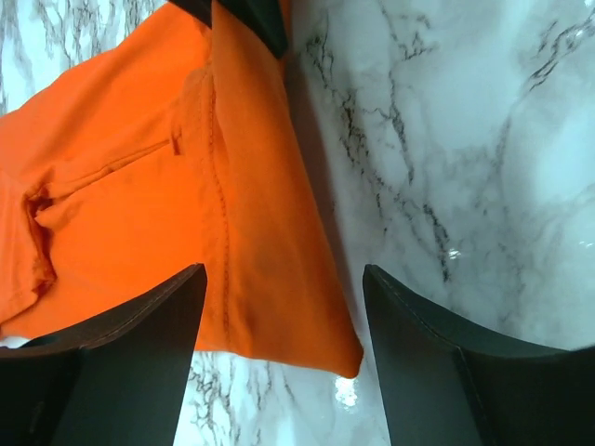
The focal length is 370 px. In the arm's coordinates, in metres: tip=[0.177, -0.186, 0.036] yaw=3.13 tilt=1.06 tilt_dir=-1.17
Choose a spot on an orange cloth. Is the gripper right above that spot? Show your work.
Orange cloth: at (153, 164)
Spot straight below the gripper: (315, 270)
Error right in the picture ≈ -0.106 m
Error up in the picture ≈ 0.060 m
Picture right, in the arm's axes = (cos(yaw), sin(yaw)) = (cos(3.13), sin(3.13)) = (-1.000, 0.012)
Picture up, in the arm's axes = (-sin(yaw), cos(yaw)) = (-0.012, -1.000)
Move = error right × picture right + error up × picture up = -0.106 × (-1.000, 0.012) + 0.060 × (-0.012, -1.000) = (0.105, -0.061) m
New position = tip + move = (0.177, -0.186) + (0.105, -0.061) = (0.282, -0.247) m
Length of the move = √(0.105² + (-0.061)²) = 0.121 m
Lined up (within 0.02 m)? 0.121 ≥ 0.02, so no
